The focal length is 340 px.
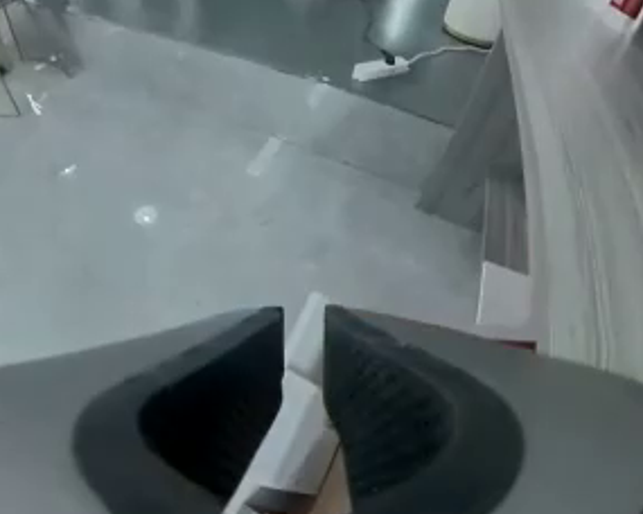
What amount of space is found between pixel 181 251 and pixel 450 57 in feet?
3.714

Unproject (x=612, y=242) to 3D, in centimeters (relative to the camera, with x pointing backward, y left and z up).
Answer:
(-18.4, -18.3, -0.3)

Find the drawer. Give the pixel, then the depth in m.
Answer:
(504, 291), 0.634 m

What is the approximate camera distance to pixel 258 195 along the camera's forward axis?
101.3 cm

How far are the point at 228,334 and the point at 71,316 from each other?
35.27 inches

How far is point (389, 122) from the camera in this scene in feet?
2.984

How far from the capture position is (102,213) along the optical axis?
2.958 feet

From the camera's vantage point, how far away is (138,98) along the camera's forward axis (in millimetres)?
1146

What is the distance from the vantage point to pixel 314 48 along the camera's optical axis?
0.981m

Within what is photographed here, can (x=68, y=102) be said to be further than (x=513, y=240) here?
Yes

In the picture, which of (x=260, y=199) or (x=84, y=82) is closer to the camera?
(x=260, y=199)

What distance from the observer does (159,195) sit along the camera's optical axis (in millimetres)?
961

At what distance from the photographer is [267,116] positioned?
3.446ft

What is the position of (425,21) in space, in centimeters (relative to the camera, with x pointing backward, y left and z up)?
(-121.8, -48.2, 100.6)

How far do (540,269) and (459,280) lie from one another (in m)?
0.822

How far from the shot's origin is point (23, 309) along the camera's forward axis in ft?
2.414

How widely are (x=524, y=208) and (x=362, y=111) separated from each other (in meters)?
0.508
